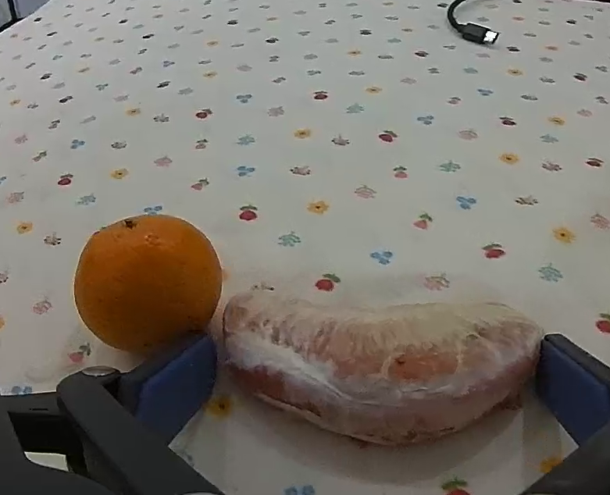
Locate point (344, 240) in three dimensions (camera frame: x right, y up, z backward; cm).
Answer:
(1.3, 0.2, -20.2)

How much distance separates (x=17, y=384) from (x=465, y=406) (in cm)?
13.2

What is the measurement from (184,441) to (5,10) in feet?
7.260

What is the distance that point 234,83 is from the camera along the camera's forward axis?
0.292 m

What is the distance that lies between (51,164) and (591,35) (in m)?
0.324

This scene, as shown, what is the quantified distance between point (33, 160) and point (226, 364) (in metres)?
0.165

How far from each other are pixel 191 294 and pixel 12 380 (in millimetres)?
70

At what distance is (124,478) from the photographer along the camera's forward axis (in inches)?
2.59

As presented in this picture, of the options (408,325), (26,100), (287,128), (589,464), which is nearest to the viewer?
(589,464)

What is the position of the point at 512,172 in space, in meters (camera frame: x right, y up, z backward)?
(0.083, 0.030, -0.222)

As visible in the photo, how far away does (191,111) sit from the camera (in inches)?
10.85

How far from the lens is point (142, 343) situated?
6.18 inches

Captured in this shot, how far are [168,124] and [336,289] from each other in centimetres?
13.2

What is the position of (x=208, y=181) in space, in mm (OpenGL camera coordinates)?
(-39, 26, -233)

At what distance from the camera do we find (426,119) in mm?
254

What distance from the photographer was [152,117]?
0.273 metres

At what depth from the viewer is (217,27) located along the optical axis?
35.7 centimetres

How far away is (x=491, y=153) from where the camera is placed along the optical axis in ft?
0.759

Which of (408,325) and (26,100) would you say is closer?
(408,325)

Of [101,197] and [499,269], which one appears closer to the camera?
[499,269]

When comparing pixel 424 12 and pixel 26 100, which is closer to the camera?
pixel 26 100

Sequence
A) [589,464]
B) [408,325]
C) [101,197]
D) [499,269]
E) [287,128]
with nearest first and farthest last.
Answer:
[589,464], [408,325], [499,269], [101,197], [287,128]

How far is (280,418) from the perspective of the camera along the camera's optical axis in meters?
0.152
